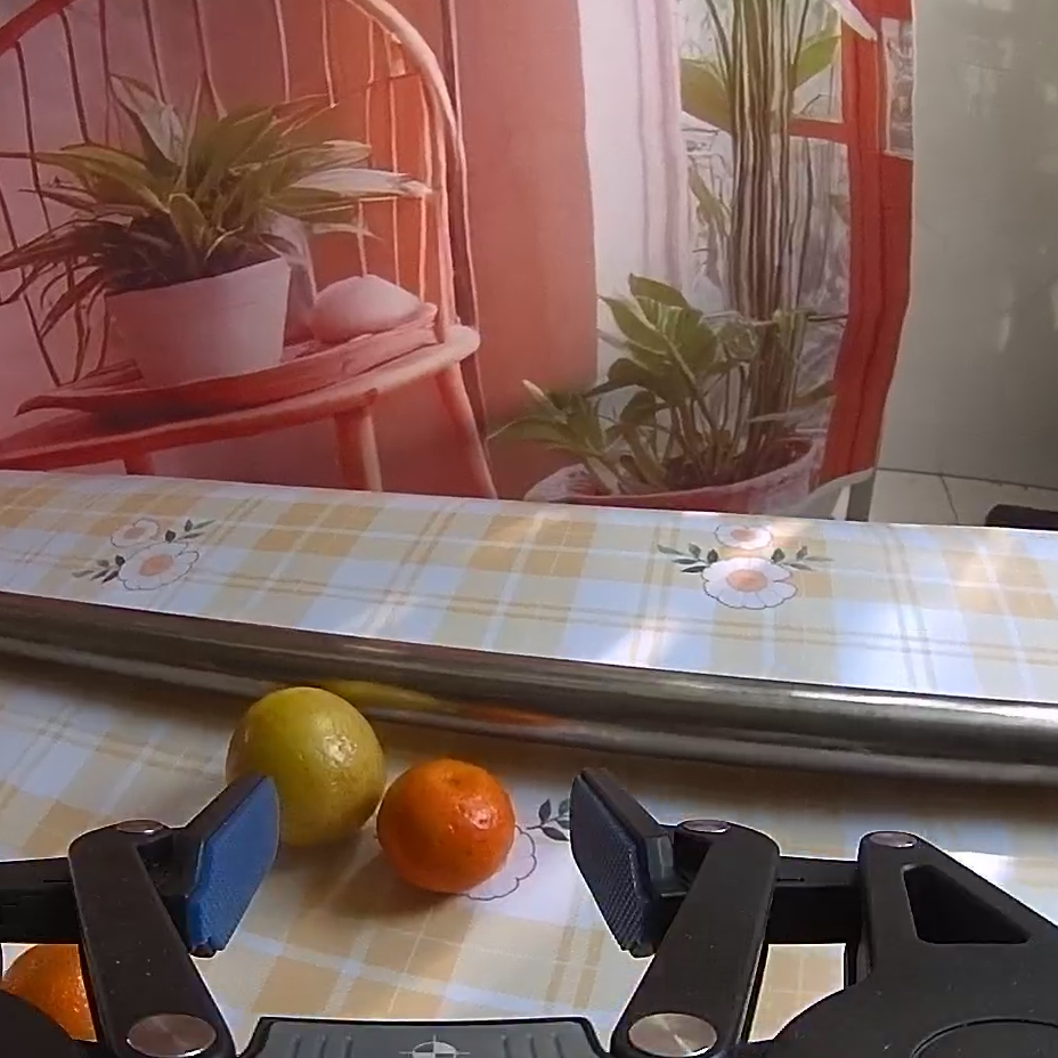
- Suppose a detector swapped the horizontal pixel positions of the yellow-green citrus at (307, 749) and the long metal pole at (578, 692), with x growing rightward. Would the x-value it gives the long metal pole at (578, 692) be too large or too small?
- Too small.
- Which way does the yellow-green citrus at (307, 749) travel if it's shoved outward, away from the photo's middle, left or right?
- Left.
